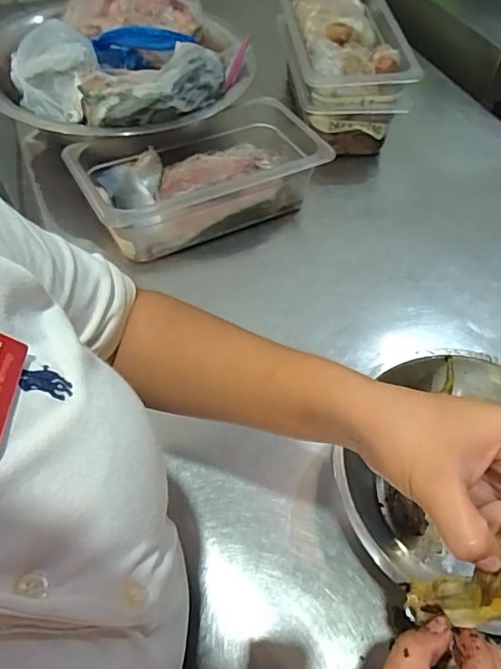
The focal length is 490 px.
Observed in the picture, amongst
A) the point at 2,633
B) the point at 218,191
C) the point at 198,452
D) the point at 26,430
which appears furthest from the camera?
the point at 218,191

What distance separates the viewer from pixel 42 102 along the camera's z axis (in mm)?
700

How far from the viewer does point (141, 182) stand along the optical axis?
68.3cm

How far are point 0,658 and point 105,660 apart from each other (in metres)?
0.05

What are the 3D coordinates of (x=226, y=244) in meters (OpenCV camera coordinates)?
(-0.031, -0.123, 0.677)

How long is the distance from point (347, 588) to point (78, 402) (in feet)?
1.05

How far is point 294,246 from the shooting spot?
27.23 inches

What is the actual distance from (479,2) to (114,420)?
4.619ft

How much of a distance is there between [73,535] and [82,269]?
16.9cm

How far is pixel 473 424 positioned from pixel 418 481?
1.47 inches

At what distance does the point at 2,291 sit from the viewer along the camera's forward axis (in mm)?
211

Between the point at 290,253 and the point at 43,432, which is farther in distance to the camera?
the point at 290,253

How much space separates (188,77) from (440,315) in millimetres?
451

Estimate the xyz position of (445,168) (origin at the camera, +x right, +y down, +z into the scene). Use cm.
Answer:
(32.4, -27.5, 80.4)

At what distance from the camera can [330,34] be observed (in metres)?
0.79

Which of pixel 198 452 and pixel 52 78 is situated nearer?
pixel 198 452

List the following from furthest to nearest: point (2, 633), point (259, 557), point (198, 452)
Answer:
1. point (198, 452)
2. point (259, 557)
3. point (2, 633)

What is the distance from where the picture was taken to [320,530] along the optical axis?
1.453 ft

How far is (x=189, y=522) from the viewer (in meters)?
0.45

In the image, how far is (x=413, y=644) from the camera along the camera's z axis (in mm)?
247

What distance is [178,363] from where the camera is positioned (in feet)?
1.04

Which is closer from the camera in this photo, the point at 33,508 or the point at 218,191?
the point at 33,508

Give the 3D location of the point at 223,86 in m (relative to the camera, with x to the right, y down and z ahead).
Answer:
(-0.036, -0.350, 0.708)
